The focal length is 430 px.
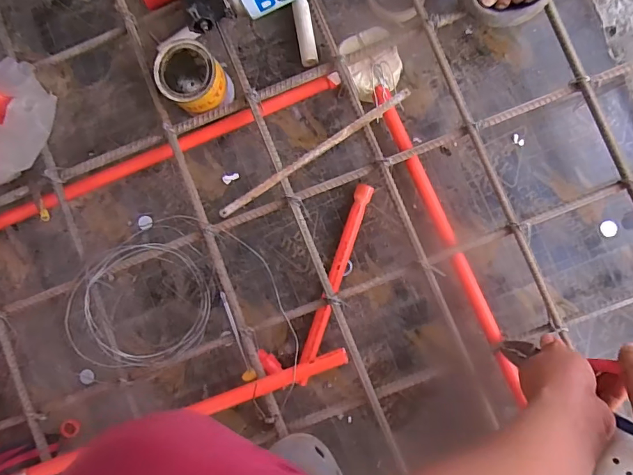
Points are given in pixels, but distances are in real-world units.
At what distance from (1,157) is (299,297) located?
18.94 inches

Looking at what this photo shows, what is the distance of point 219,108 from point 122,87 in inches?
7.32

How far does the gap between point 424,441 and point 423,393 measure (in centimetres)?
7.5

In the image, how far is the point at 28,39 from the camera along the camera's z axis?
0.724m

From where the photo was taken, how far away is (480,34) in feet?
2.207

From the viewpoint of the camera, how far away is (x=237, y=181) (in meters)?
0.683

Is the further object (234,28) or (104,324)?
(234,28)

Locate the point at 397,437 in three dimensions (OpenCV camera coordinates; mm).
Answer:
(123, 301, 653)

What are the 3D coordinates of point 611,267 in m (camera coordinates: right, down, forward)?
(0.439, 0.044, 0.645)

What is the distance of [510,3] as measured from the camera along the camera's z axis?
595mm

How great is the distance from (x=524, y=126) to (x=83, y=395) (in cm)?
76.2

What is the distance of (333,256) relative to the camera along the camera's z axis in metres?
0.665

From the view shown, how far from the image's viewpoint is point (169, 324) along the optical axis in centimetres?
68.1

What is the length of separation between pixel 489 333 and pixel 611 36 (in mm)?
489

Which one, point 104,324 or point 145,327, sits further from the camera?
point 145,327

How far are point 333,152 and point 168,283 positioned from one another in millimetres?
330

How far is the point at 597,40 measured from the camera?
65.3 cm

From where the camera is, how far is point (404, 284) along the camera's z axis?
0.659 metres

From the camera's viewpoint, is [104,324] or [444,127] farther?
[444,127]

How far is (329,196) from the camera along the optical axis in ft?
2.206

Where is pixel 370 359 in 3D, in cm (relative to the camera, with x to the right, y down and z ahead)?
(8.1, 18.5, 65.6)
